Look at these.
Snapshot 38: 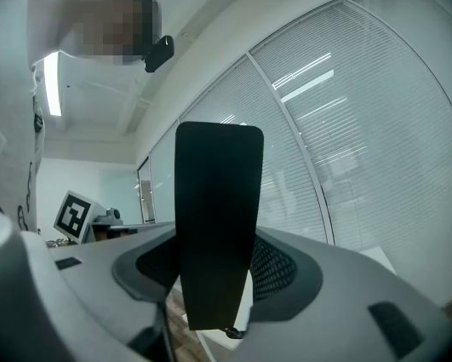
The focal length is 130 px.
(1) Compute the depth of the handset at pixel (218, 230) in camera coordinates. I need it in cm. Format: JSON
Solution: {"result_cm": 8}
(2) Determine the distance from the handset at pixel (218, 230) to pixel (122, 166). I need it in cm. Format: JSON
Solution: {"result_cm": 338}
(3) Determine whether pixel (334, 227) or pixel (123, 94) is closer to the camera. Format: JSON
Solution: {"result": "pixel (334, 227)"}
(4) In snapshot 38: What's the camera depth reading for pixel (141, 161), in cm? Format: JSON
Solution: {"result_cm": 241}
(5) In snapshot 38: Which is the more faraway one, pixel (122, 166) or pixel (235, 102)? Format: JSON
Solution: {"result": "pixel (122, 166)"}
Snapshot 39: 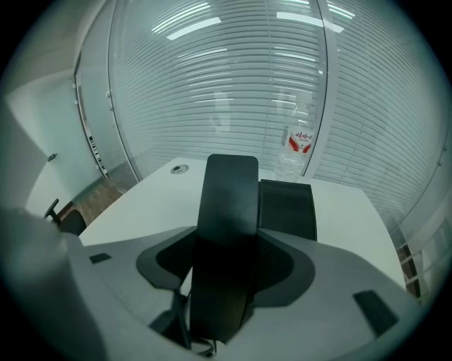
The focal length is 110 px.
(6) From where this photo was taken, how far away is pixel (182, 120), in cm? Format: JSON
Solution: {"result_cm": 39}
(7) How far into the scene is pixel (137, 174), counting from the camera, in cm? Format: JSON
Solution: {"result_cm": 76}
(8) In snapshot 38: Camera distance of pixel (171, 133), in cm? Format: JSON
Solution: {"result_cm": 160}
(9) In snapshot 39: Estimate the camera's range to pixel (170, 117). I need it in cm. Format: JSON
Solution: {"result_cm": 40}
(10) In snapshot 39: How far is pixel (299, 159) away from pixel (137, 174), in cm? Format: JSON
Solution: {"result_cm": 107}
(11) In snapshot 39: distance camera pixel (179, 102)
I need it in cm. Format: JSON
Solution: {"result_cm": 35}
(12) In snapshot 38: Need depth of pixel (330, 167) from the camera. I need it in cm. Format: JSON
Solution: {"result_cm": 58}
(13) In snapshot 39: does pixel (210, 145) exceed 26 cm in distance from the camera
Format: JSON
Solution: {"result": true}
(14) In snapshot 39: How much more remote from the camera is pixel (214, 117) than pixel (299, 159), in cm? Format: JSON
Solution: {"result_cm": 15}
